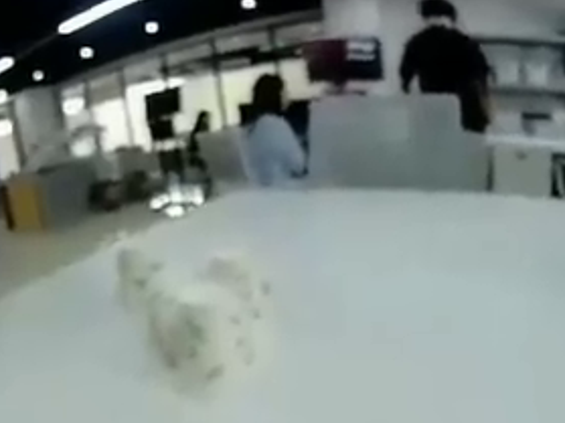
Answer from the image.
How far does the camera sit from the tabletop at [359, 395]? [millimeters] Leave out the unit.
310

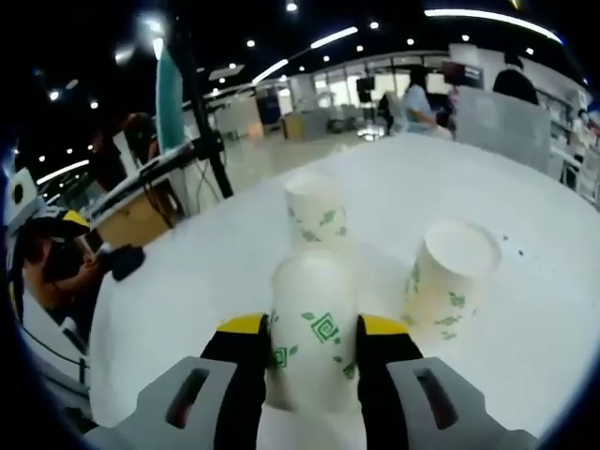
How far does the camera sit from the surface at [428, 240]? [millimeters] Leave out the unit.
111

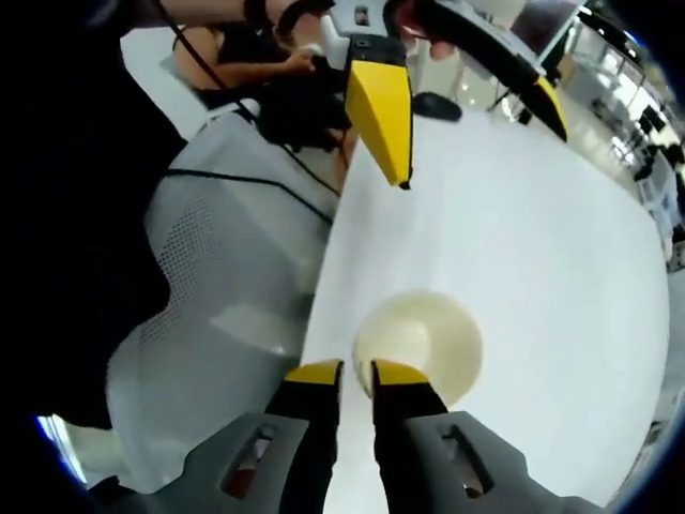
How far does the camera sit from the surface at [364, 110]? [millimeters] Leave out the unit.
66

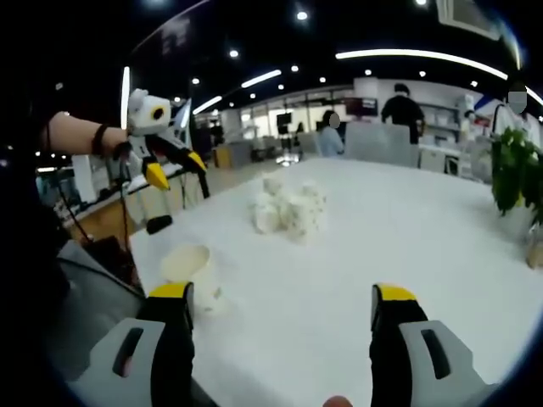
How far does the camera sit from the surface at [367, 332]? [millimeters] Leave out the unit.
157

